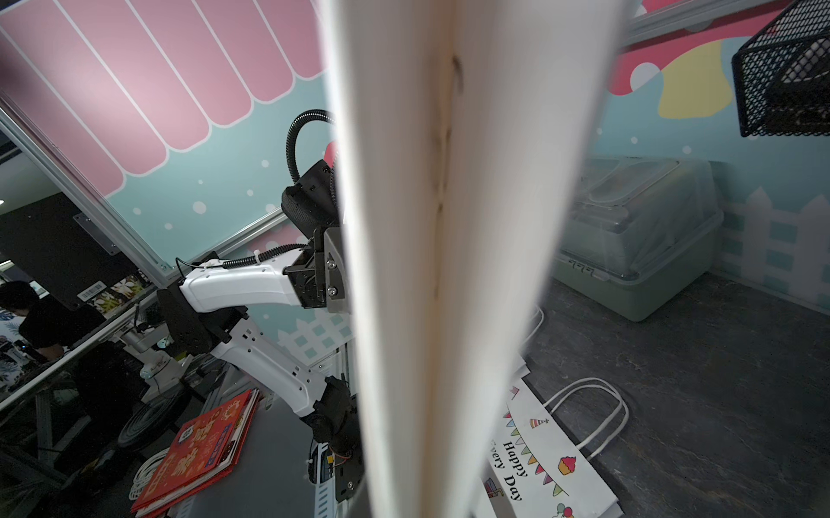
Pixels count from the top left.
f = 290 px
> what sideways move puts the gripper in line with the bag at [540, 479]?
right 0.036 meters
